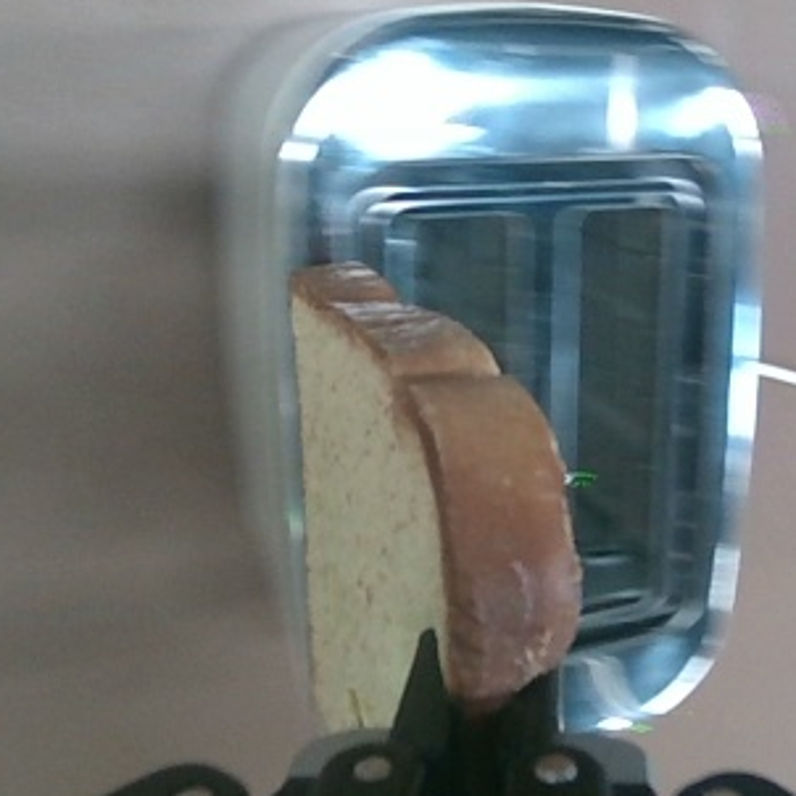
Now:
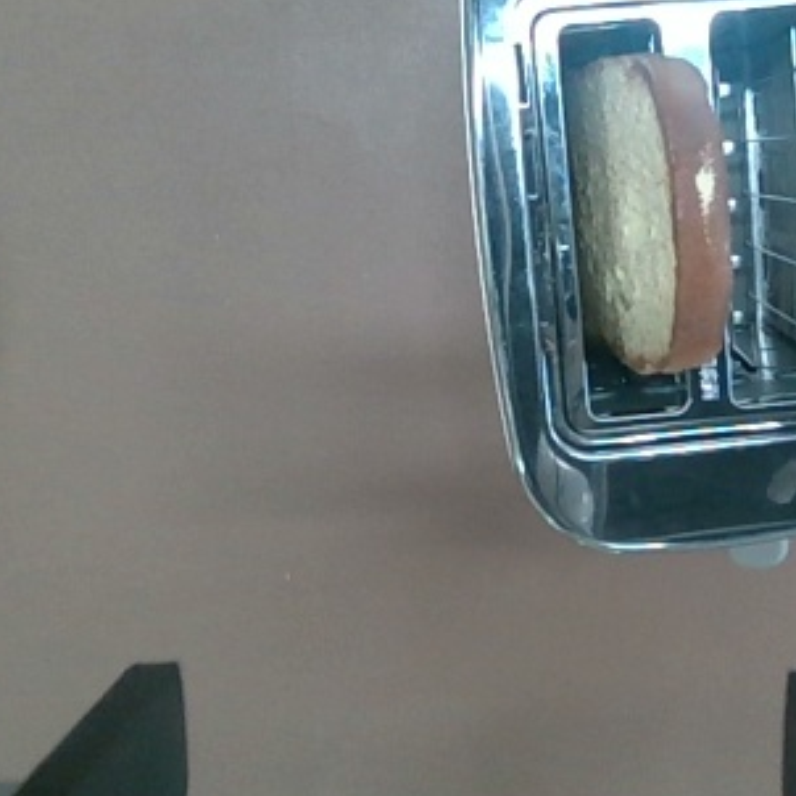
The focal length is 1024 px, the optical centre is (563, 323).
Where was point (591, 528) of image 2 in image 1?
hidden
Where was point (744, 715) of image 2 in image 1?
out of view
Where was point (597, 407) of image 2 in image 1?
hidden
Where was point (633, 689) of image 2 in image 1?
out of view
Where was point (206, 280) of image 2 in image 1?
out of view
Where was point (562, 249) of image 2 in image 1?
hidden
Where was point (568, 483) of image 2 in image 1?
hidden
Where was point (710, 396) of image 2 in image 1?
hidden
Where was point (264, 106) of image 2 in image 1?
out of view
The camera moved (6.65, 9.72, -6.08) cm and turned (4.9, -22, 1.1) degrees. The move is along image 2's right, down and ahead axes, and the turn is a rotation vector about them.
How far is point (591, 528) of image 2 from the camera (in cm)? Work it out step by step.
Same point in image 1: hidden, so can't triangulate
Depth ≈ 37.8 cm
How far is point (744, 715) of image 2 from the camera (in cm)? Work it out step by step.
Same point in image 1: out of view, so can't triangulate
Depth ≈ 58.7 cm
